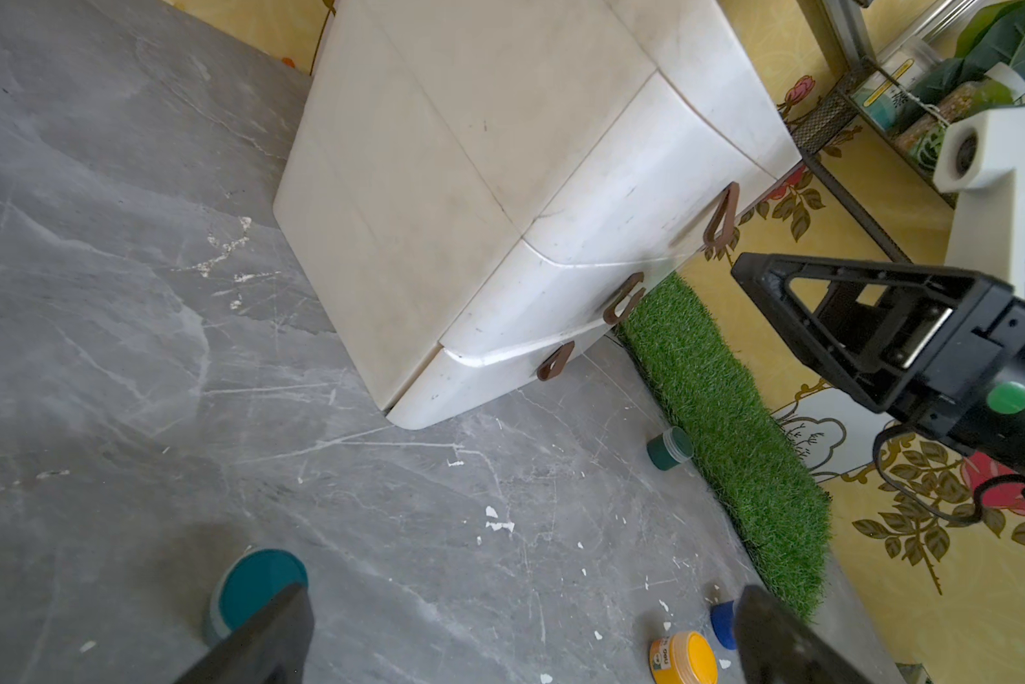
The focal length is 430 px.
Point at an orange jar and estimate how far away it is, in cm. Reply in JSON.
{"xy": [683, 661], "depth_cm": 29.3}
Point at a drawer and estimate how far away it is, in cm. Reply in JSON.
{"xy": [459, 381], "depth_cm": 25.4}
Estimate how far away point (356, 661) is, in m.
0.204
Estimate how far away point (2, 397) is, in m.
0.177
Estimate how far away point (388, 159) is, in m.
0.229
